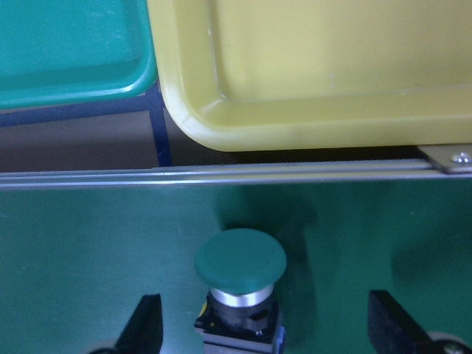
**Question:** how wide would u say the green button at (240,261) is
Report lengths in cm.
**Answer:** About 3.9 cm

